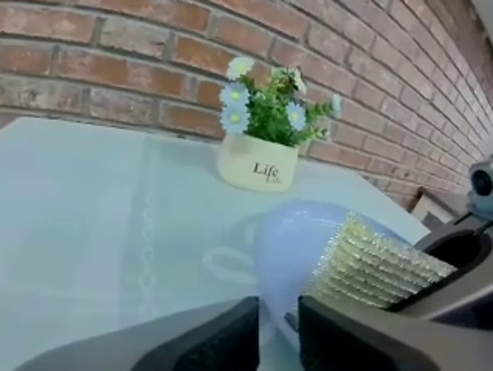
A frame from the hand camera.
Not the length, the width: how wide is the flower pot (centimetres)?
7.0 cm

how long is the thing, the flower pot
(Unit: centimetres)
11.6 cm

